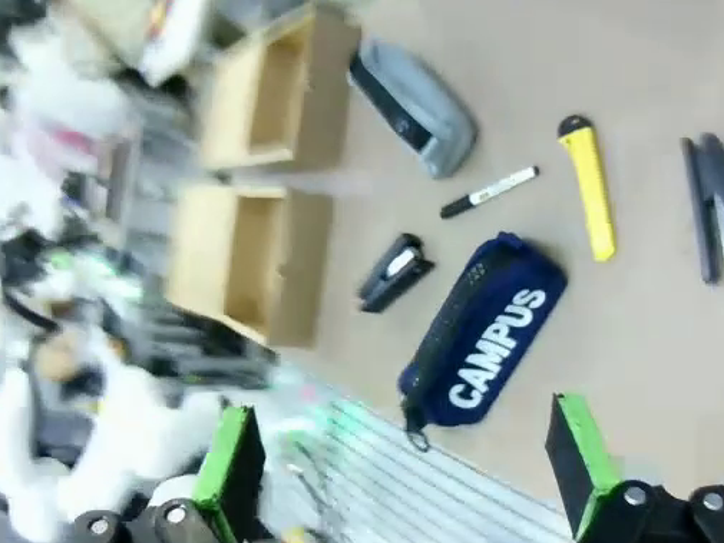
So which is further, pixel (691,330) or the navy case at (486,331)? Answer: the navy case at (486,331)
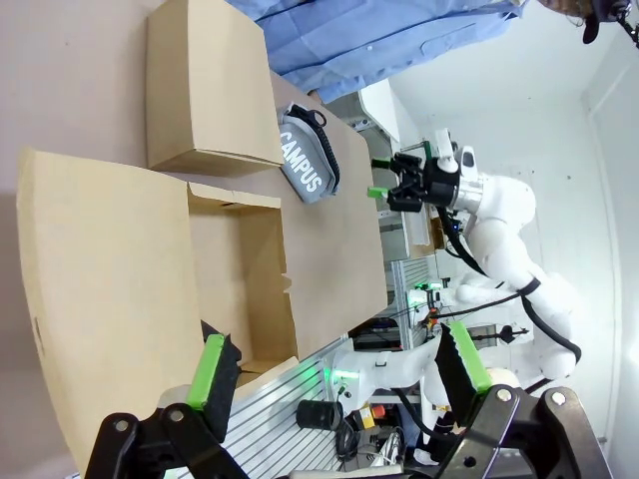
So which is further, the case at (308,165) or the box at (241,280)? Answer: the case
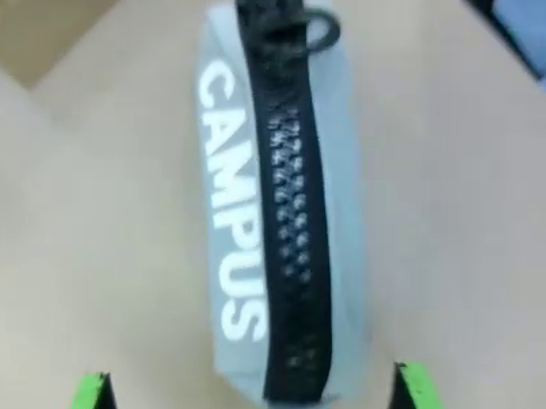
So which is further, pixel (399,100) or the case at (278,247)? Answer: pixel (399,100)
